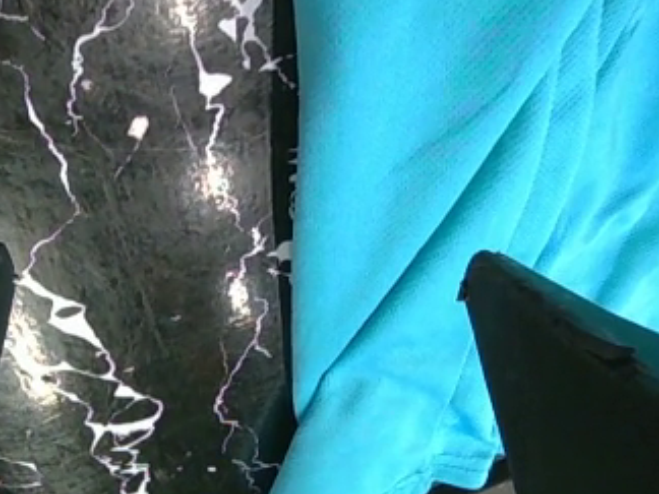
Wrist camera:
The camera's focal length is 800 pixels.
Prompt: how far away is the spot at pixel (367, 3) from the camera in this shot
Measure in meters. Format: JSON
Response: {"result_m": 0.166}

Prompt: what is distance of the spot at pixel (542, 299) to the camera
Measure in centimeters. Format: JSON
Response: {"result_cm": 12.1}

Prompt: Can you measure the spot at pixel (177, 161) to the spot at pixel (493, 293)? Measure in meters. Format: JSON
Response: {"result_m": 0.094}

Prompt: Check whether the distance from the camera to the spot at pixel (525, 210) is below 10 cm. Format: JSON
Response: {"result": false}

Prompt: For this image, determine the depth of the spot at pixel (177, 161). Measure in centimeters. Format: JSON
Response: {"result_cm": 20.0}

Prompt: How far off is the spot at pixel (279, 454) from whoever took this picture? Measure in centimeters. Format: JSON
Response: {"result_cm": 33.4}

